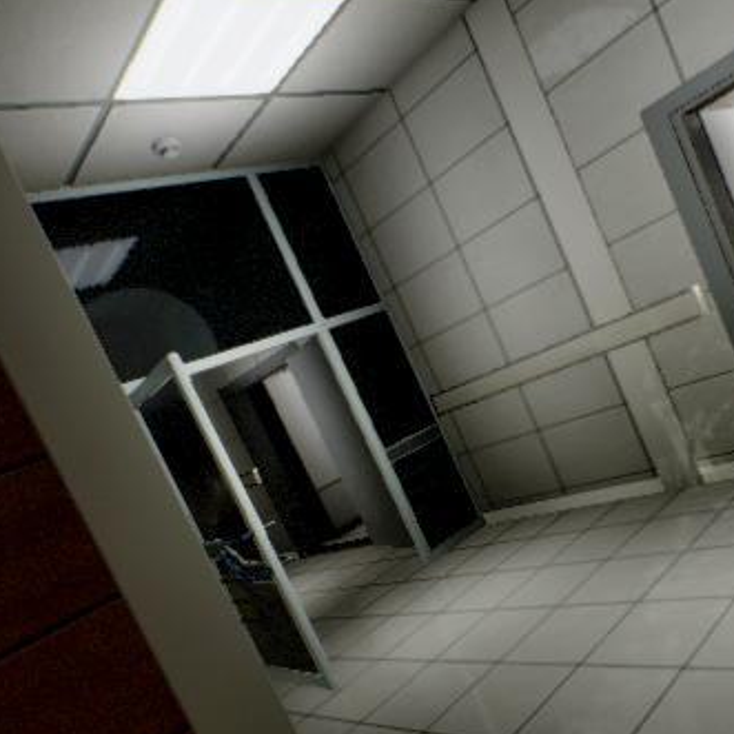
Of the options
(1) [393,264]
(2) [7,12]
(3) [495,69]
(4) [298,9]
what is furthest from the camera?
(1) [393,264]

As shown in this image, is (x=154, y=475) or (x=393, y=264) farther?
(x=393, y=264)

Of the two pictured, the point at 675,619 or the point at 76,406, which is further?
the point at 675,619

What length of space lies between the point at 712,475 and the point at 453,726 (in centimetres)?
243

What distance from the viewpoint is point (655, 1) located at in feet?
12.2

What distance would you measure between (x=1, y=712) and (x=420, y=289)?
13.5 feet

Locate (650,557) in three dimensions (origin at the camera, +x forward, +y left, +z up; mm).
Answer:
(3446, -1488, -1002)

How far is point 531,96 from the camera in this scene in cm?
440

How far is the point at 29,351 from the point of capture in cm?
249

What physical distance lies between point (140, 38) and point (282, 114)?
1411 millimetres

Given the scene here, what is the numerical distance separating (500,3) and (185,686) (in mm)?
4040

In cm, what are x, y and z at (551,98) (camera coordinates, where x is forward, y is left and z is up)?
(433, -114, 160)

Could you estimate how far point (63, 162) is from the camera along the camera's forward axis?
453 centimetres

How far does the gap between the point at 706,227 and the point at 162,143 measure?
3.23m

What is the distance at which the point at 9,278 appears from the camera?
2.53m

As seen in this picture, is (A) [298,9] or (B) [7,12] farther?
(A) [298,9]

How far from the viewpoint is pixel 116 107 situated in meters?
4.17

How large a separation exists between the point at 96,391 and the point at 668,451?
337 cm

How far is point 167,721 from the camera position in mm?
2359

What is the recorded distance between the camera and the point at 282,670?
4.30 meters

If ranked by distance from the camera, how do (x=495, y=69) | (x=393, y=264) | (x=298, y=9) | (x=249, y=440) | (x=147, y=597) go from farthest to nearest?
1. (x=249, y=440)
2. (x=393, y=264)
3. (x=495, y=69)
4. (x=298, y=9)
5. (x=147, y=597)

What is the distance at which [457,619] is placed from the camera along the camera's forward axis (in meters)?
3.93

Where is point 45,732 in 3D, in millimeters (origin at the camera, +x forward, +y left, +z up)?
(2191, 936, -1098)
